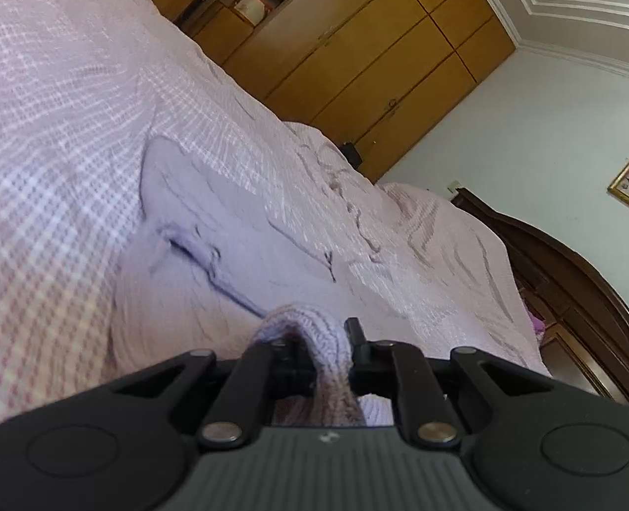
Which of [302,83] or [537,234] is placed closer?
[537,234]

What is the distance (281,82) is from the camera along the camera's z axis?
2.747 metres

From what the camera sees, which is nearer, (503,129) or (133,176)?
(133,176)

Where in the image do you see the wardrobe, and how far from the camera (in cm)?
(364, 45), 270.4 cm

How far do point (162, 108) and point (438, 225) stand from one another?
4.479 ft

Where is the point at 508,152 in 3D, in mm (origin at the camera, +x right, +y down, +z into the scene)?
(1417, -748, 2361)

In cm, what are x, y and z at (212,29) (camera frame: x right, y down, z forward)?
(-86.6, -186.4, 257.6)

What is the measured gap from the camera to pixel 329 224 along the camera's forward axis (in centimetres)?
80.5

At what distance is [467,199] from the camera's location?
2282mm

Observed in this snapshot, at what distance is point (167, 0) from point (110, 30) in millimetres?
2896

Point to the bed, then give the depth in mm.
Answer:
(27,130), 202 mm

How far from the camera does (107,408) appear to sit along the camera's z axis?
65 mm

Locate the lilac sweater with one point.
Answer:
(225, 249)

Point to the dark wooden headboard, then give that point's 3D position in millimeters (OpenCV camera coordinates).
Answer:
[622,318], at (1337, 287, 1180)

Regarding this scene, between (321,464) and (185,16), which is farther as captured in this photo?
(185,16)

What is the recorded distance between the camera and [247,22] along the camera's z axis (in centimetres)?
256.5

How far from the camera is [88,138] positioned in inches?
10.63

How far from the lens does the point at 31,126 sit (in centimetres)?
21.0

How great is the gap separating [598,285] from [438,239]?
0.833 meters

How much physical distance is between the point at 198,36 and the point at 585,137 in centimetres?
305.5

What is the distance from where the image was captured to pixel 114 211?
0.233 metres
